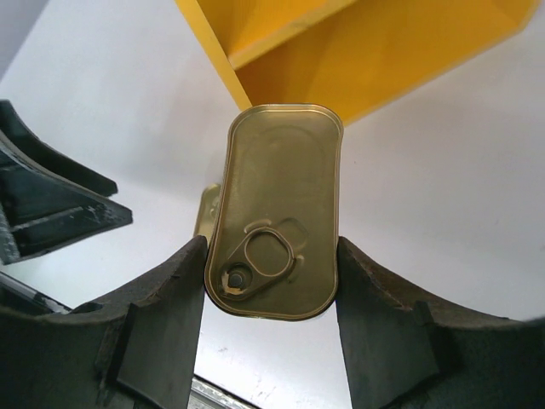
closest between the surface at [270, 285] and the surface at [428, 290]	surface at [270, 285]
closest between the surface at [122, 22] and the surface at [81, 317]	surface at [81, 317]
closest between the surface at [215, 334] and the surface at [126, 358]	surface at [126, 358]
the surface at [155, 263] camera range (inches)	17
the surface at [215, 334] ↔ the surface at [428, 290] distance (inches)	9
